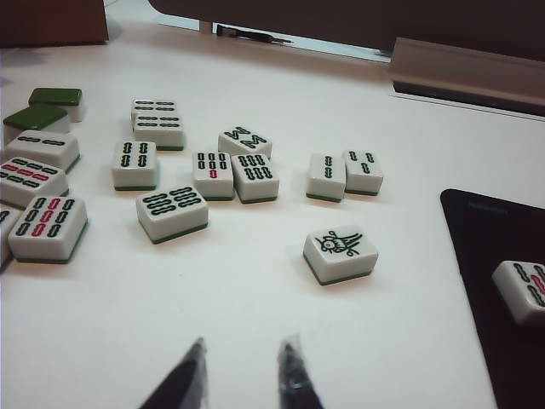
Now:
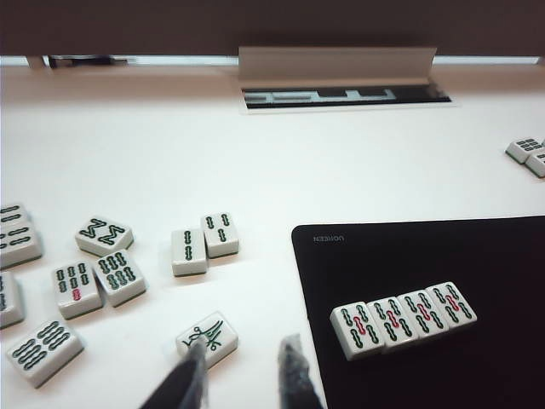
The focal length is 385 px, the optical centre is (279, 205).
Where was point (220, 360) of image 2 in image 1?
[350, 278]
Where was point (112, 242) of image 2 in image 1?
[254, 147]
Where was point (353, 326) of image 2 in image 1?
[531, 284]
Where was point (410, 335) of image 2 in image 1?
out of view
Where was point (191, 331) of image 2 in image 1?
[325, 233]
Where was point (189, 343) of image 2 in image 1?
[323, 242]
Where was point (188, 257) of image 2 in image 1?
[328, 176]
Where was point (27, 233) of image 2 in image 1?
[177, 122]
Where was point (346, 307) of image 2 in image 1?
[519, 263]
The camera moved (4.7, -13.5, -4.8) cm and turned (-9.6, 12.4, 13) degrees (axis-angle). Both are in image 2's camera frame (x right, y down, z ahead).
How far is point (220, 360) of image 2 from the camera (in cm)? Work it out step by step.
In image 1: (350, 278)
Lens distortion: small
Without the rotation = (350, 278) rotated by (9.6, -12.4, -13) degrees = (273, 204)
Disparity in y = 204 - 360 = -156 px
Pixels from centre = 204 - 205 = -1 px
Depth = (focal length * move down - pixels from centre * move ahead) / disparity = (385 * (-13.5) - (-1) * (-4.8)) / (-156) = (-5197.5 - 4.8) / (-156) = -5202.3 / (-156) = 33.3 cm
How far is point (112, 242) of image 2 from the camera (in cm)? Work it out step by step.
In image 1: (254, 147)
Lens distortion: small
Without the rotation = (254, 147) rotated by (9.6, -12.4, -13) degrees = (144, 93)
Disparity in y = 93 - 242 = -149 px
Pixels from centre = 93 - 205 = -112 px
Depth = (focal length * move down - pixels from centre * move ahead) / disparity = (385 * (-13.5) - (-112) * (-4.8)) / (-149) = (-5197.5 - 537.6) / (-149) = -5735.1 / (-149) = 38.5 cm
